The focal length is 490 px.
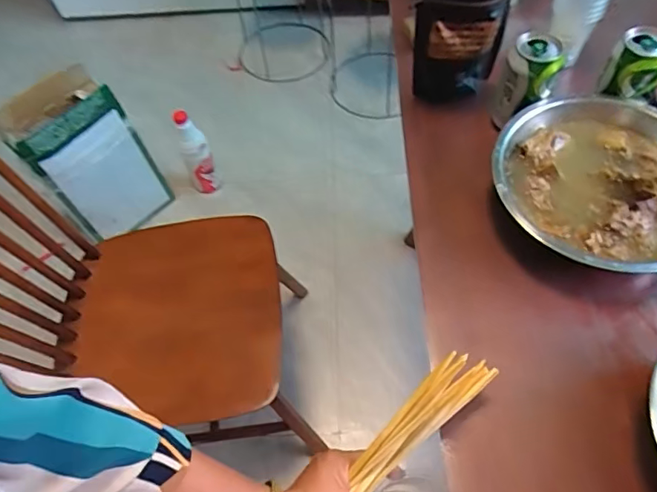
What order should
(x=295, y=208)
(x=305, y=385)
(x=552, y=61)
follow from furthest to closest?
(x=295, y=208)
(x=305, y=385)
(x=552, y=61)

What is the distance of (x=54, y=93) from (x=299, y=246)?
2.543 ft

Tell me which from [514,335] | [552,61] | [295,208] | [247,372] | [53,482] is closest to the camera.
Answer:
[53,482]

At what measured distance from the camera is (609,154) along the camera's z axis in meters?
0.588

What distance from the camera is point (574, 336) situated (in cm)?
50.4

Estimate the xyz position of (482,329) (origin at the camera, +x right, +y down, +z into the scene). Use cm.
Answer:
(16.5, 9.0, 52.3)

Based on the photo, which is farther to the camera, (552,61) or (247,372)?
(247,372)

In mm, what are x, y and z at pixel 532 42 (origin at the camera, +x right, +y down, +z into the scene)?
(243, -242, 590)

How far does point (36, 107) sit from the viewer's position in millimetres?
1209

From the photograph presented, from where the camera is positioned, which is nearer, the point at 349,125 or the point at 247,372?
the point at 247,372

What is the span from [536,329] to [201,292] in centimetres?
65.1

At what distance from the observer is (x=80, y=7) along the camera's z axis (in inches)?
87.07

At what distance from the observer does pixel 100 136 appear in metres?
1.251

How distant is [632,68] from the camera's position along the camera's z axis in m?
0.576

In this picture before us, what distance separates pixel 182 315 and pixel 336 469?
1.925 feet

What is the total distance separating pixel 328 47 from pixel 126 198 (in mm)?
967

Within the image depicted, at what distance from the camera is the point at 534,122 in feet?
1.986

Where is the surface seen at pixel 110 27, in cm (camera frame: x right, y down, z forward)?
(-87.2, -87.5, 204.6)

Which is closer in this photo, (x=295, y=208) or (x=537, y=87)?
(x=537, y=87)

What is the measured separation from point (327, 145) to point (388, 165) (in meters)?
0.215

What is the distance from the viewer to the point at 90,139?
1231 mm

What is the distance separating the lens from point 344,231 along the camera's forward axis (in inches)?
62.98

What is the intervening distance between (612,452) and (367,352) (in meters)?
0.857
